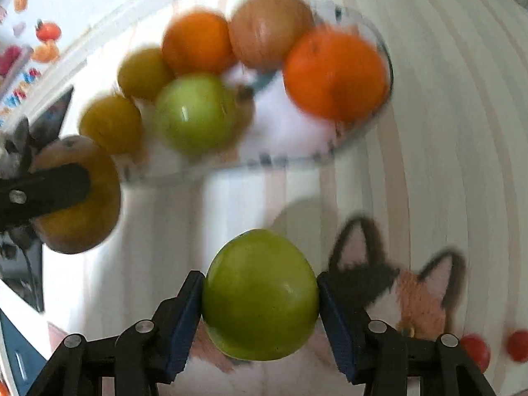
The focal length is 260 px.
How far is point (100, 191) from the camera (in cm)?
12.7
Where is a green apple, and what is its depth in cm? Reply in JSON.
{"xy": [260, 301], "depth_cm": 9.3}
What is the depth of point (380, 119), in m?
0.156
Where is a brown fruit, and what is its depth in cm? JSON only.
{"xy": [78, 226], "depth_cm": 11.8}
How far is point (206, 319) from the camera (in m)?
0.103
